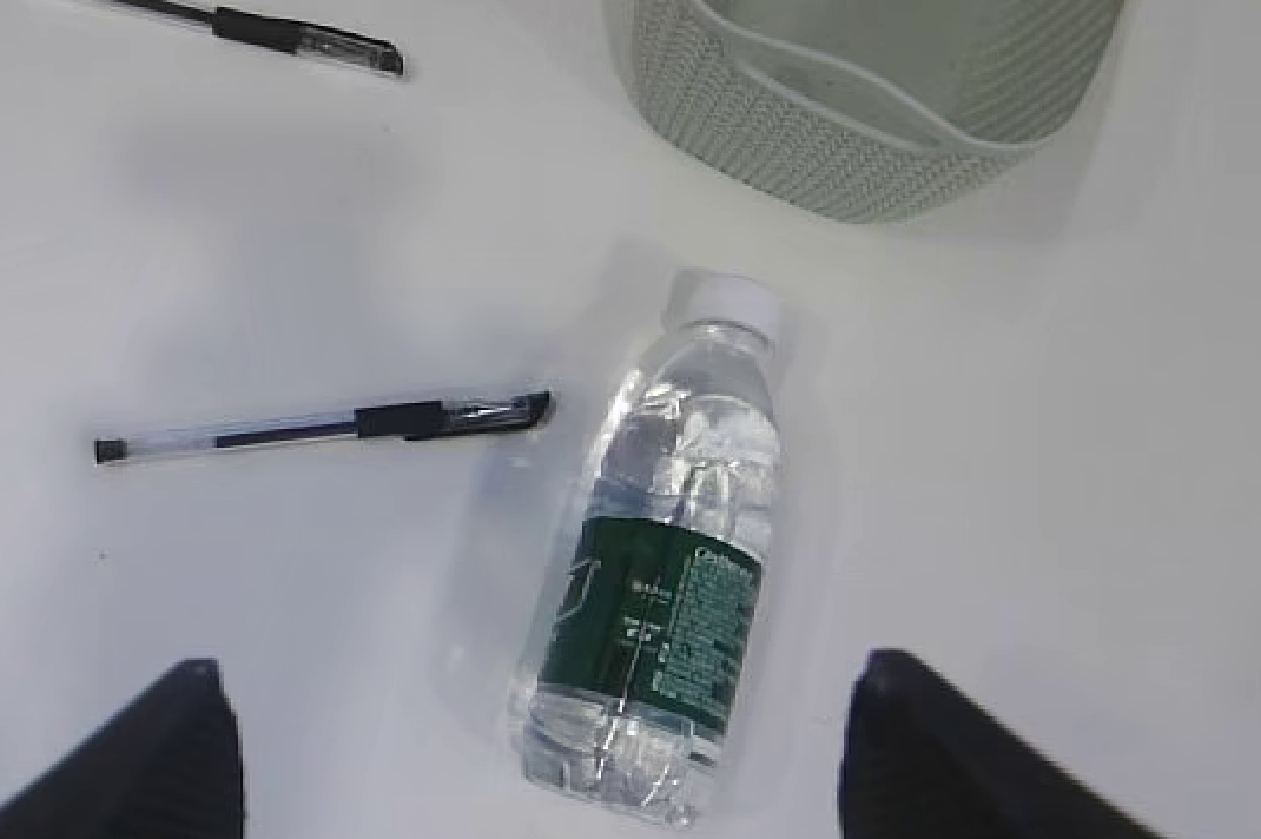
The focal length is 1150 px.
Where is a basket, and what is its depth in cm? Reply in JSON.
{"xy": [951, 88], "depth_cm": 47.3}
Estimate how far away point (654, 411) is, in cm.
37.7
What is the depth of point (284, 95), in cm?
42.2
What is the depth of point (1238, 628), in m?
0.439
